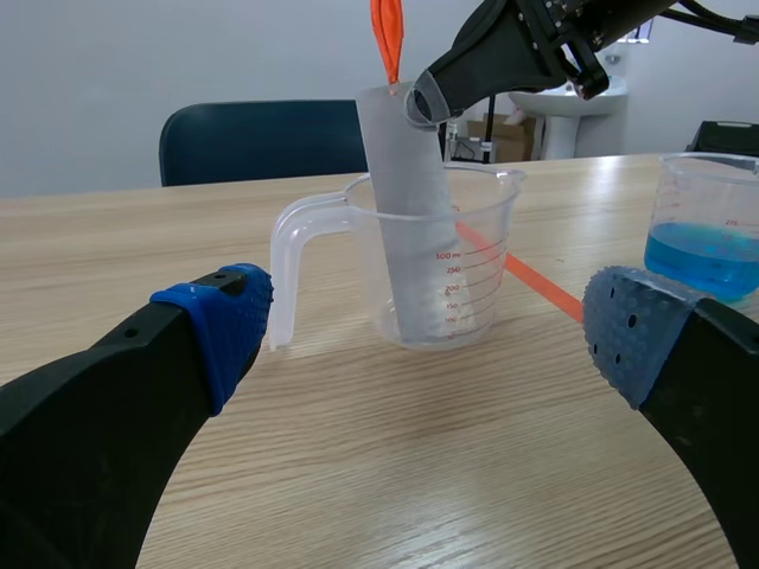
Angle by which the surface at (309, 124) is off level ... 56°
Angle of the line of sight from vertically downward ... 64°
